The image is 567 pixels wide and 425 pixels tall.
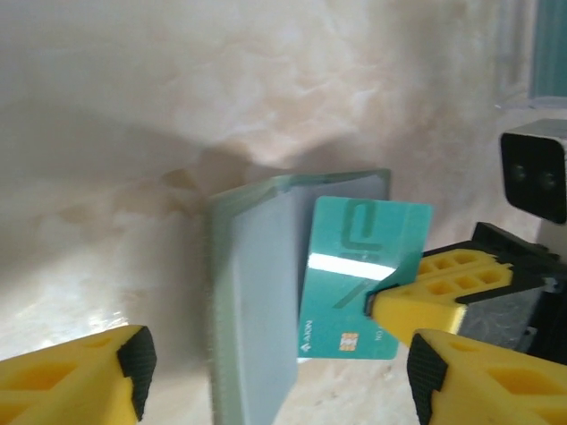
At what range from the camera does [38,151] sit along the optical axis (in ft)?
0.341

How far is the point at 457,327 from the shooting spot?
149mm

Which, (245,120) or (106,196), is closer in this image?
(106,196)

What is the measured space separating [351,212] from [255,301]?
0.193ft

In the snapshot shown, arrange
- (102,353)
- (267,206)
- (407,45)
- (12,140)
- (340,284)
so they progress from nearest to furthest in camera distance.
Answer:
(102,353)
(12,140)
(267,206)
(340,284)
(407,45)

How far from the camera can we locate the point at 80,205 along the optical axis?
0.114m

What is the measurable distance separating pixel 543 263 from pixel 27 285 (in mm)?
212

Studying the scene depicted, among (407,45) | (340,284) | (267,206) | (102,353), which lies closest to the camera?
(102,353)

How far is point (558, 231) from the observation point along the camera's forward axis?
17.4 centimetres

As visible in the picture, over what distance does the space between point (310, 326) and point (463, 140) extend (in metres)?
0.201

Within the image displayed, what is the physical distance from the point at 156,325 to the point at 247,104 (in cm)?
9.8

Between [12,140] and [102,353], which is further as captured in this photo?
[12,140]

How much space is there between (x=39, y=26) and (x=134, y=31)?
2.7 centimetres

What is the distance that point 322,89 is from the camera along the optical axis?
0.173 m

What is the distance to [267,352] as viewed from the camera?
0.144 meters

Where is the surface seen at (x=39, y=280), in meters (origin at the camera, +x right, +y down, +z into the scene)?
(-0.078, 0.022, 0.110)

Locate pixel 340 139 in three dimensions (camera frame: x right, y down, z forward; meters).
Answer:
(0.030, -0.039, 0.188)

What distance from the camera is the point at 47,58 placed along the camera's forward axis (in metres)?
0.102

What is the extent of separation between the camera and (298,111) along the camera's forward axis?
16.6 centimetres

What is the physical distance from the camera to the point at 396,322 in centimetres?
16.3

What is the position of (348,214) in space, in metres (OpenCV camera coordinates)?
(0.029, 0.001, 0.159)

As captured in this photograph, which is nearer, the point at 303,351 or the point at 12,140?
the point at 12,140

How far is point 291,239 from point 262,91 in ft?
0.216
